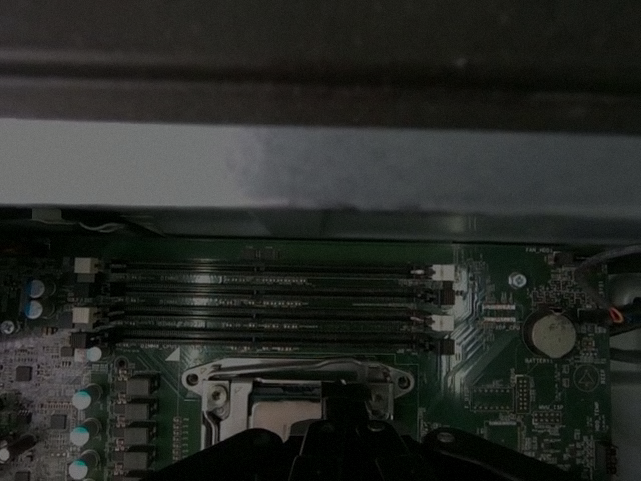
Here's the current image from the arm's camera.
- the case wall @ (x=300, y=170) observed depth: 3.1 centimetres
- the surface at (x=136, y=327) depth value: 17.5 centimetres
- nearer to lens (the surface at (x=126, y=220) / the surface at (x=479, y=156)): the surface at (x=479, y=156)
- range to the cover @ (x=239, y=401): 16.9 centimetres
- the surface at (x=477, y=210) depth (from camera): 3.2 centimetres
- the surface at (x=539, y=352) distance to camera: 17.6 centimetres
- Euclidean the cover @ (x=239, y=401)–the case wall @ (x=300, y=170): 15.9 centimetres
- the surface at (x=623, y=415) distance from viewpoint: 19.4 centimetres
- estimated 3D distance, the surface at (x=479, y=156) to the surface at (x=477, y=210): 0.4 centimetres
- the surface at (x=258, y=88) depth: 3.1 centimetres
